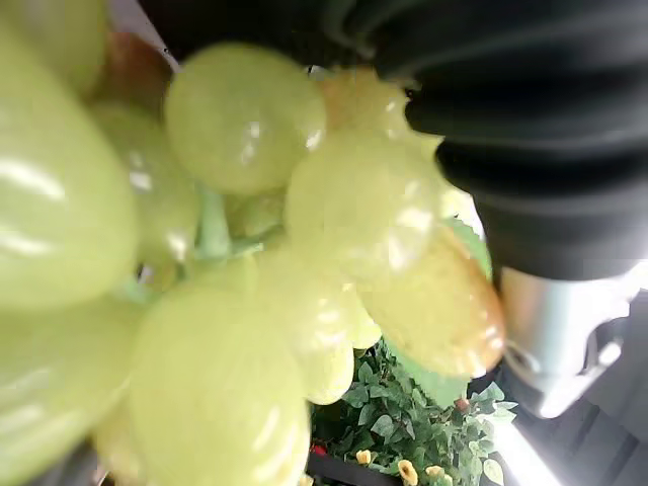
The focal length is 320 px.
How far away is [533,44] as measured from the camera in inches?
2.56

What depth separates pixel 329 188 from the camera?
6.9 centimetres

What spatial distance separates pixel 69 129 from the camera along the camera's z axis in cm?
6.3

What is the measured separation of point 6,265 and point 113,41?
0.193 feet

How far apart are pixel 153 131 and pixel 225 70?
0.067 feet

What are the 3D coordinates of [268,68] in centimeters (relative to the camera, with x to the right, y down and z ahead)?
(-1.3, -3.9, 6.5)

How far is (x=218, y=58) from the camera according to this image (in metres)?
0.06

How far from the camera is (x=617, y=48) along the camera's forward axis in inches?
2.26

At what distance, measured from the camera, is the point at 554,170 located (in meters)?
0.09

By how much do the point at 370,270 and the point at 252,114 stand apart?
43 mm

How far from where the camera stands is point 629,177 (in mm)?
81

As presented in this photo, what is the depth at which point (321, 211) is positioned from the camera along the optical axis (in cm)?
7.0

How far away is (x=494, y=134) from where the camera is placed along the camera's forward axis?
0.07 meters

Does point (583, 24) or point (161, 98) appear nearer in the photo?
point (583, 24)

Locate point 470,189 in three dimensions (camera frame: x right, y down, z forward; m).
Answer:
(0.035, -0.018, 0.080)

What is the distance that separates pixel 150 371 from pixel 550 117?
11.1 cm

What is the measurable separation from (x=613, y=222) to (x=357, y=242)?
0.07 metres

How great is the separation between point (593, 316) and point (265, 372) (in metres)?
0.08

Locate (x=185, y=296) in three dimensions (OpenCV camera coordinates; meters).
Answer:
(-0.032, 0.008, 0.071)
